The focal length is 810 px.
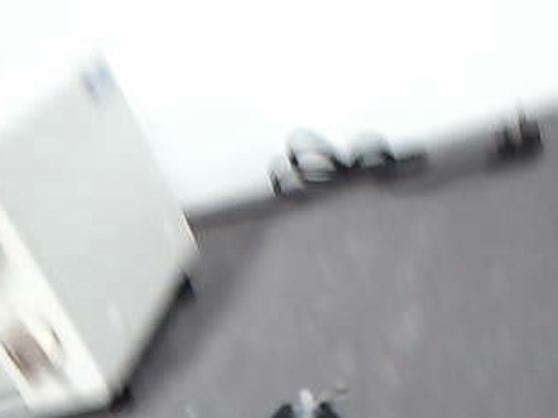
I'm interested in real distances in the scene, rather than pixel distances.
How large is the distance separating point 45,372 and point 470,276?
28.6 cm

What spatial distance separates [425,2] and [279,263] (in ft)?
0.888

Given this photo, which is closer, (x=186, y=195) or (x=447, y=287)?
(x=447, y=287)

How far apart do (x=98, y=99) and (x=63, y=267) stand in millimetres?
153

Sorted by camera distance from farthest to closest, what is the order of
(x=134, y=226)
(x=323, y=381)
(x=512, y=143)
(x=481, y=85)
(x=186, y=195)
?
(x=186, y=195) > (x=481, y=85) > (x=512, y=143) > (x=134, y=226) > (x=323, y=381)

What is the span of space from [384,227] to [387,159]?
129 mm

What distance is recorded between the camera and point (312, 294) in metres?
0.603

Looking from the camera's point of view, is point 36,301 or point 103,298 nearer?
point 36,301

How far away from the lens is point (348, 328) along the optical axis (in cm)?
54.1

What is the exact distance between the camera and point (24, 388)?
1.739ft

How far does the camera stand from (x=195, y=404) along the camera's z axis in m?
0.528

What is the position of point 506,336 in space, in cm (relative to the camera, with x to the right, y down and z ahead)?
(13.3, 7.4, 46.5)

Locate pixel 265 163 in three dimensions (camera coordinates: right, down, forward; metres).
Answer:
(-0.014, -0.047, 0.833)

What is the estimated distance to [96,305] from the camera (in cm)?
54.0

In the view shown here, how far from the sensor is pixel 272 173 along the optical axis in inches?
32.94

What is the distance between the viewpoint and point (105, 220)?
577mm

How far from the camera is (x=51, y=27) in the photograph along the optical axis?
0.806 metres

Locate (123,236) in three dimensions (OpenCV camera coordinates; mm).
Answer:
(-113, 21, 595)

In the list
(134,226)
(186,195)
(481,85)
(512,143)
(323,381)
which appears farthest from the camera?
(186,195)

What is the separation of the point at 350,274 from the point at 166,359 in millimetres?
151

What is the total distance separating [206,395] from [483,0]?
42.8 centimetres

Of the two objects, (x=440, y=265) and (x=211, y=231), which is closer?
(x=440, y=265)

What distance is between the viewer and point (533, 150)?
675mm
